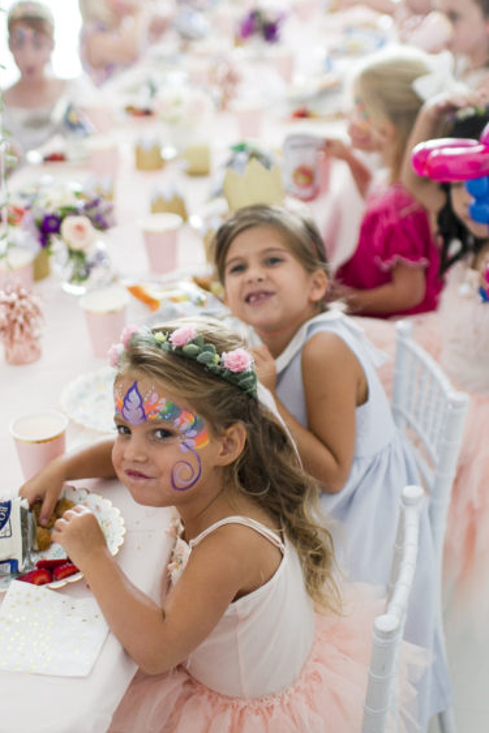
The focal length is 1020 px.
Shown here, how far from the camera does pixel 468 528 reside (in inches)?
83.6

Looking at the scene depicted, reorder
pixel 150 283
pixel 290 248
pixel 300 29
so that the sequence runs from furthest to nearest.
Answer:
pixel 300 29 → pixel 150 283 → pixel 290 248

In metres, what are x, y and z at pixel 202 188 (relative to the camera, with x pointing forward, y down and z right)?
(2.67, -0.47, -0.11)

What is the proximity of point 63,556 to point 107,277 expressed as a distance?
2.91 ft

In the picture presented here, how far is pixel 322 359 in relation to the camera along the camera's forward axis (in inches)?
68.1

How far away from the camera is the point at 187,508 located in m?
1.46

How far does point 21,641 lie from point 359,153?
2035 mm

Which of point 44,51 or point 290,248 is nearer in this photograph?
point 290,248

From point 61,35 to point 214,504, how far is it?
5.71 meters

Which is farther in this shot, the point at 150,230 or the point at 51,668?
the point at 150,230

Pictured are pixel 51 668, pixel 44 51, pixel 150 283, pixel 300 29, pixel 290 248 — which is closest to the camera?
pixel 51 668

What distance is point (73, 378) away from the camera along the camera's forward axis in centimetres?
185

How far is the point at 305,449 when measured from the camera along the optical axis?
5.68ft

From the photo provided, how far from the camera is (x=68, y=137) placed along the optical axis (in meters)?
2.91

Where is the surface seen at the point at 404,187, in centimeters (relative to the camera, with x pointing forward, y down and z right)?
(237, -42, 37)

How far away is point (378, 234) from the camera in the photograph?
2352 millimetres

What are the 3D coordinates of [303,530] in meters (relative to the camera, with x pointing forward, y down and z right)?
(1.54, 0.24, 0.09)

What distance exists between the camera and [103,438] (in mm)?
1612

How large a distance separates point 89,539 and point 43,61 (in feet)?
7.58

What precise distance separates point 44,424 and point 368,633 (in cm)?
59

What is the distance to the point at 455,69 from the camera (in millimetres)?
3175

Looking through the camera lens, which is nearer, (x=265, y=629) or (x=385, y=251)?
(x=265, y=629)

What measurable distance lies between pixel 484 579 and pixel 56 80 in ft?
7.03
